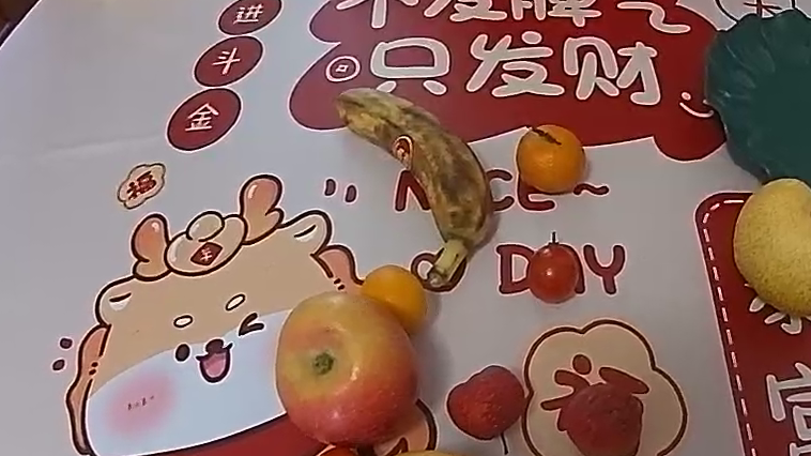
Seen by the camera, which item is not farther left, the spotted banana or the small orange at 551,157?
Answer:
the small orange
If the red apple is dragged toward the strawberry at 487,401, which side of the red apple leads, right or left?
Answer:
right
Photographed from the same distance, which would take up fewer pixels in the image, the red apple or the strawberry at 487,401?
Answer:
the strawberry
Along a one-metre shelf, which could you line up fewer of, end to end: the strawberry at 487,401 or the red apple?
Answer:
the red apple
